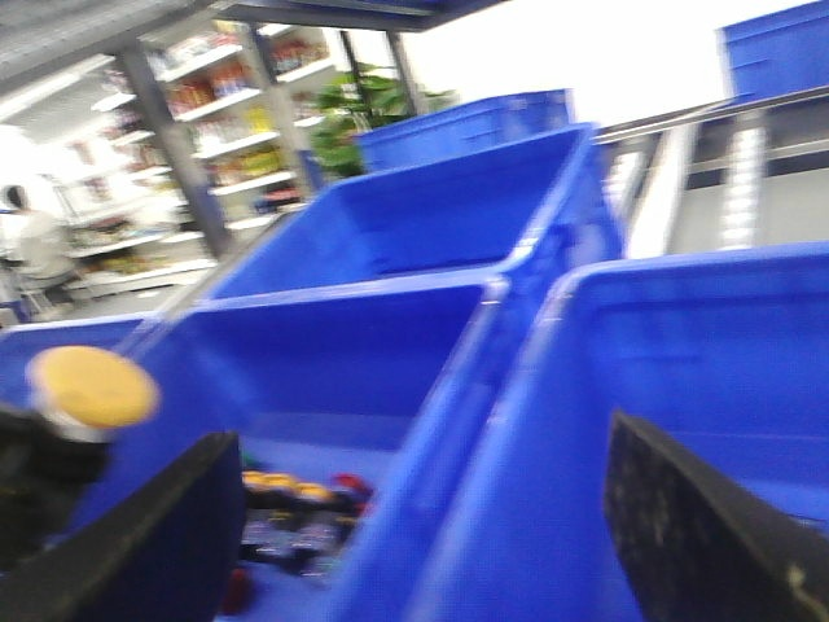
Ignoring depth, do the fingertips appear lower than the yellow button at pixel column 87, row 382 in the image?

yes

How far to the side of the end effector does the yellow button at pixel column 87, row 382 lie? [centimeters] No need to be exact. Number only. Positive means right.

-11

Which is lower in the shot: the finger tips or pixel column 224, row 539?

pixel column 224, row 539

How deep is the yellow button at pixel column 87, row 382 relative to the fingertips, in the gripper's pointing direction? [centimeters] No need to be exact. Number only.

10

